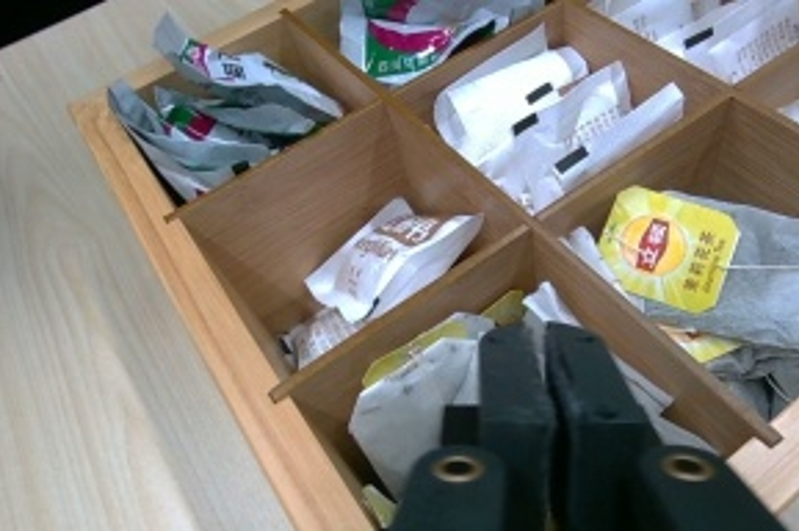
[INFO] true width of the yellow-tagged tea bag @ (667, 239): 31 mm
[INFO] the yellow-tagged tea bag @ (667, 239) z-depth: 151 mm
